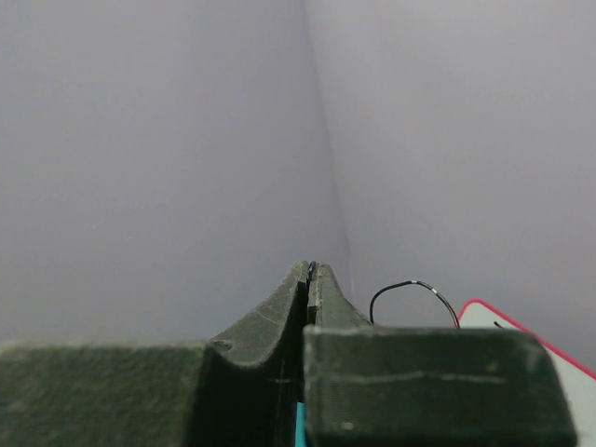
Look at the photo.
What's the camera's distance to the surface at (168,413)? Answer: 31 mm
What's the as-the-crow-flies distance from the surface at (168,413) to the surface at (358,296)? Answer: 1001 mm
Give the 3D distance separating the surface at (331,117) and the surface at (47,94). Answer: 475 mm
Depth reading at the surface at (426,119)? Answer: 603 mm
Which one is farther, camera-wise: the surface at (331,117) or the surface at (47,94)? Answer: The surface at (331,117)
